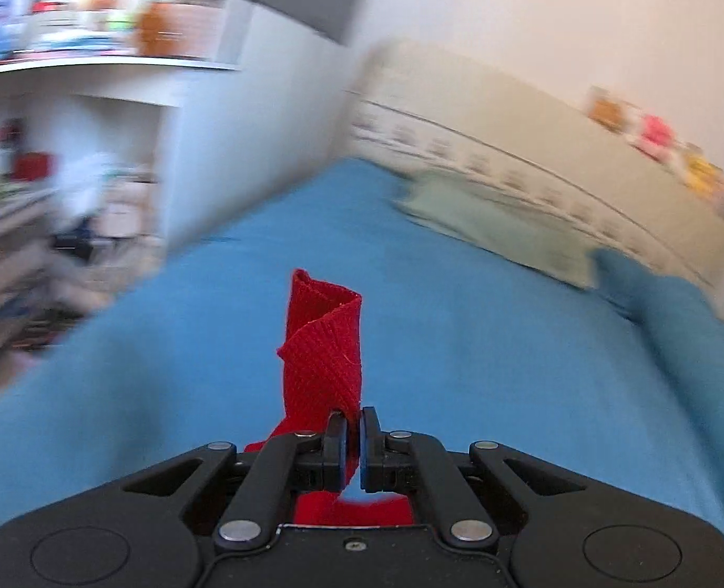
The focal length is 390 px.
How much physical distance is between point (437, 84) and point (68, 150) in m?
1.252

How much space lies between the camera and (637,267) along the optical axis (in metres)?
1.137

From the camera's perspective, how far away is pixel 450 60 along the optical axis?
1.279 m

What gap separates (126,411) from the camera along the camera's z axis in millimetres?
326

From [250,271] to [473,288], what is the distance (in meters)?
0.508

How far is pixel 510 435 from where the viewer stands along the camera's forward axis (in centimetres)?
49.6

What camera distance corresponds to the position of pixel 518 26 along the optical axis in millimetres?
1197

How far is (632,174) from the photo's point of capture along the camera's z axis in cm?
124.5

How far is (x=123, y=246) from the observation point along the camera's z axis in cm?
75.7

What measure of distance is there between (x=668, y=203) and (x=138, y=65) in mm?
1837

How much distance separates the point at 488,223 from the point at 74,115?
1.165 metres

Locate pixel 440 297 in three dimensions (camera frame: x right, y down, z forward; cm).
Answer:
(15.9, 0.5, 78.0)

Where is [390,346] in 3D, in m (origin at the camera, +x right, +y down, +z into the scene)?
(0.044, 0.079, 0.588)

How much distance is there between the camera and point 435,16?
1.257m

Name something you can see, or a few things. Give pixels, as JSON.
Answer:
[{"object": "red garment", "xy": [323, 347]}]

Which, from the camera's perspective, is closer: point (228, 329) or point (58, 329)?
point (228, 329)

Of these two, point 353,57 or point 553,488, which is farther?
point 353,57

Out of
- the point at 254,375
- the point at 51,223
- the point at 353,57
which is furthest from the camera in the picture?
the point at 353,57
